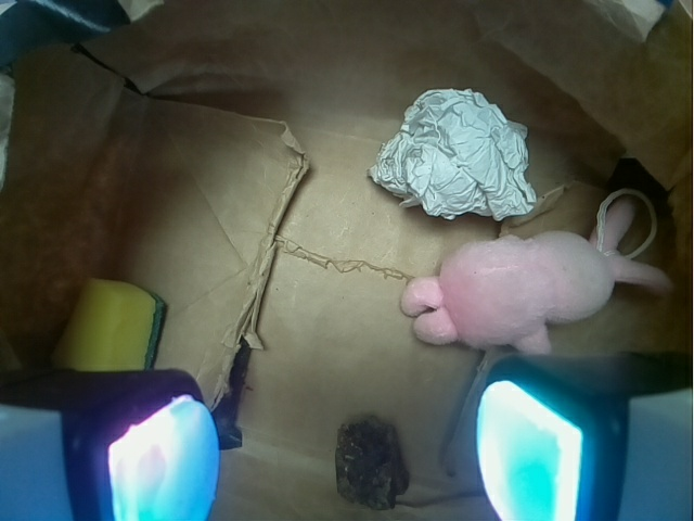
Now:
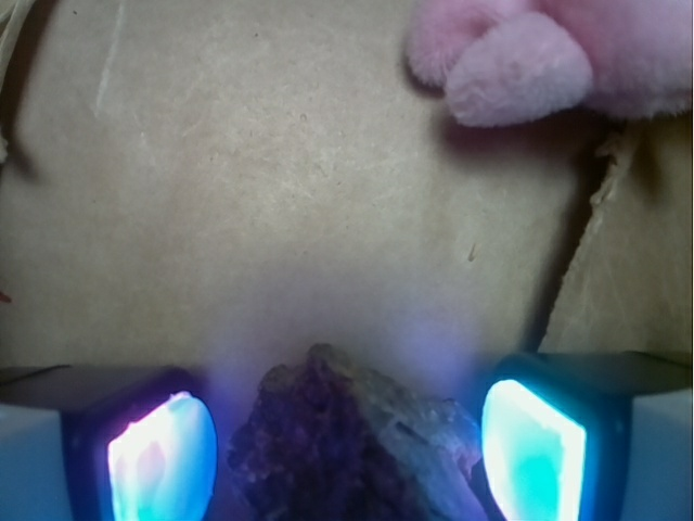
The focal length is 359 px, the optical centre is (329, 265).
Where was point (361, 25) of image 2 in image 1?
[383, 291]
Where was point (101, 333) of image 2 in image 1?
[285, 405]
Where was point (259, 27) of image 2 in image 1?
[344, 294]
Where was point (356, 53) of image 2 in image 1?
[381, 303]
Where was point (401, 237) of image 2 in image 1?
[399, 373]
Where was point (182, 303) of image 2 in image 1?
[315, 395]
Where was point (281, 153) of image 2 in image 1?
[352, 341]
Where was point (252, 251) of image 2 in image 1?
[341, 377]
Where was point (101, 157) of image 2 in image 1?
[287, 341]
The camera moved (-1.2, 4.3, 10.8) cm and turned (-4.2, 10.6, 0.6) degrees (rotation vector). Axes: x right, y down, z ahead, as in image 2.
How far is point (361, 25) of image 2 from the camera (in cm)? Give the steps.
Same point in image 1: (383, 291)
Lens distortion: too large to triangulate
Estimated depth ≈ 6.3 cm
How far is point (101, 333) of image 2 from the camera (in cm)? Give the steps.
Same point in image 1: (285, 405)
Lens distortion: too large to triangulate
Estimated depth ≈ 6.2 cm
